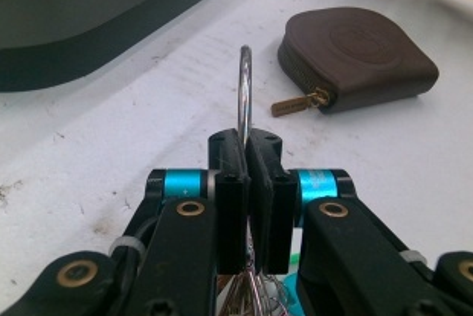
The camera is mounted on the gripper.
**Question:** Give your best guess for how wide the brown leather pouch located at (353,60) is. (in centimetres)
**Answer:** 11.1cm.

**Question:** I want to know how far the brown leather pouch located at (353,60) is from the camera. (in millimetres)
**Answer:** 224mm.

